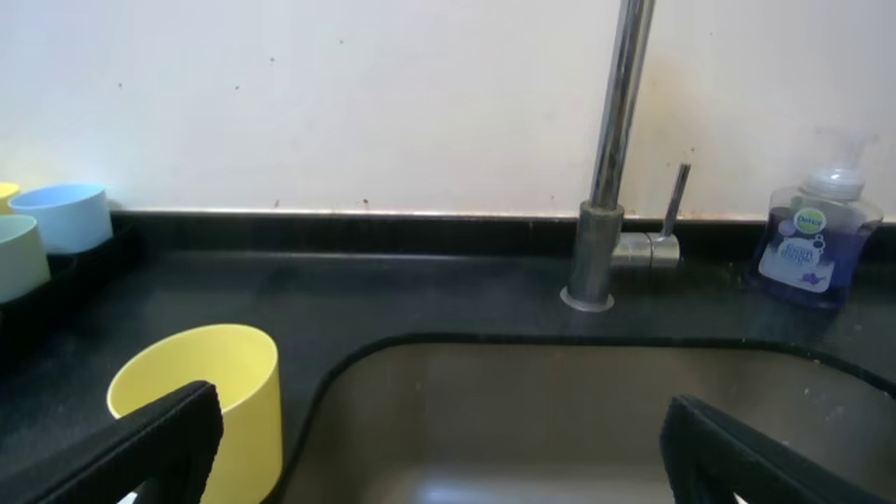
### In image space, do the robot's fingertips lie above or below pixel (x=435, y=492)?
above

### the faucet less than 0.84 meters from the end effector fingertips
yes

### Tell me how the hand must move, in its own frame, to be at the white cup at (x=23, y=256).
left by 0.348 meters, down by 0.102 meters and forward by 0.246 meters

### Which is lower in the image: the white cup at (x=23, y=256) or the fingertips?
the fingertips

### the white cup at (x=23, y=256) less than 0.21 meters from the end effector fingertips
no

